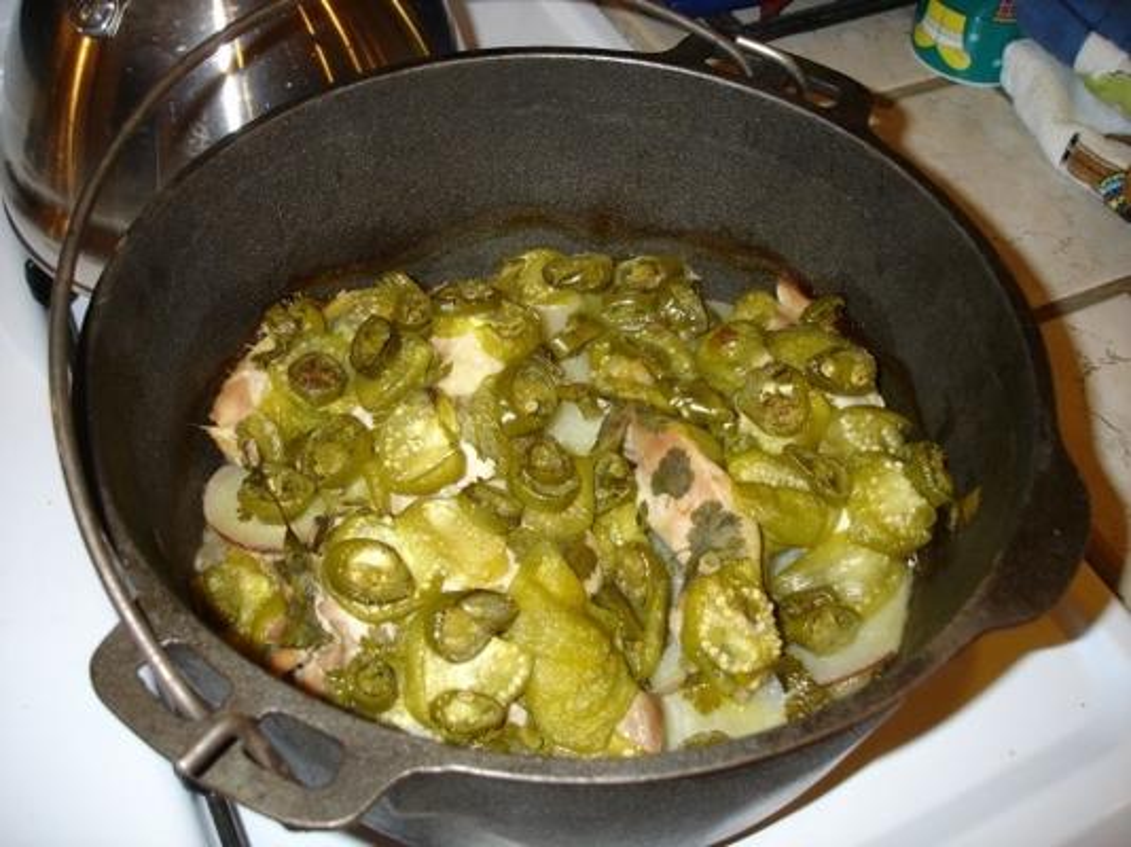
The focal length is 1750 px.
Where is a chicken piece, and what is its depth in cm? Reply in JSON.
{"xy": [687, 494], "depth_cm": 57.2}
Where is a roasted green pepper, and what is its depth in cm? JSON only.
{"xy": [568, 659], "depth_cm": 51.6}
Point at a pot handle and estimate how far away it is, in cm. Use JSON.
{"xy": [261, 731], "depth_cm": 44.3}
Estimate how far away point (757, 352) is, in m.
0.605
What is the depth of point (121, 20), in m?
0.621
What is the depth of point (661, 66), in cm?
60.1
